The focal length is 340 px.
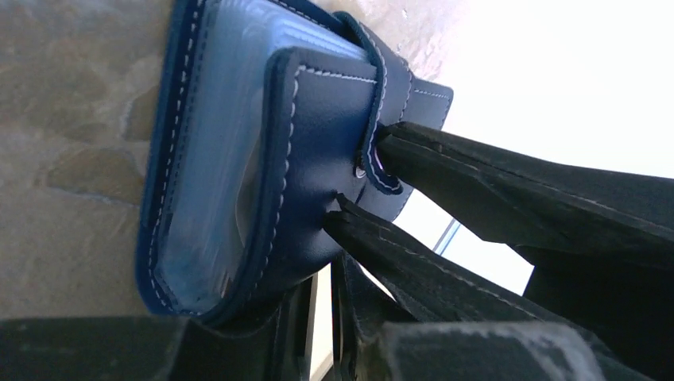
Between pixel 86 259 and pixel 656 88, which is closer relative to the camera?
pixel 86 259

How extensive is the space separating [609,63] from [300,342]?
608 millimetres

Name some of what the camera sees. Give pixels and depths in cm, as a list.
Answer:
- wallet [239, 183]: 7.0 cm
- navy strap [393, 87]: 9.6 cm

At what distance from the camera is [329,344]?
273 millimetres

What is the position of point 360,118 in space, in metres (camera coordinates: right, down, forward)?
(0.005, -0.018, 0.086)

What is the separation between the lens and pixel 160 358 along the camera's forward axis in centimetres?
3.1

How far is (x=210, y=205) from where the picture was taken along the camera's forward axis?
7.4 centimetres

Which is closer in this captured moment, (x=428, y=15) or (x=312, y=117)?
(x=312, y=117)

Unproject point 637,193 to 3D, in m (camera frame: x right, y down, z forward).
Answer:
(0.066, 0.000, 0.075)

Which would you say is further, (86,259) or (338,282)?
(338,282)

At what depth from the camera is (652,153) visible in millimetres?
519

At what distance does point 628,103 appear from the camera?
0.51 meters

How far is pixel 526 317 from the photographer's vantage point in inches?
2.64

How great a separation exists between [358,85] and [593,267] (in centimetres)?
7.8

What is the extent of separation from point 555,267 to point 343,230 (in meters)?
0.07

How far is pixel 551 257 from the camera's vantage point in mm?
99

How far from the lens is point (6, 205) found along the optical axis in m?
0.05

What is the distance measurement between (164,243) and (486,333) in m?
0.07
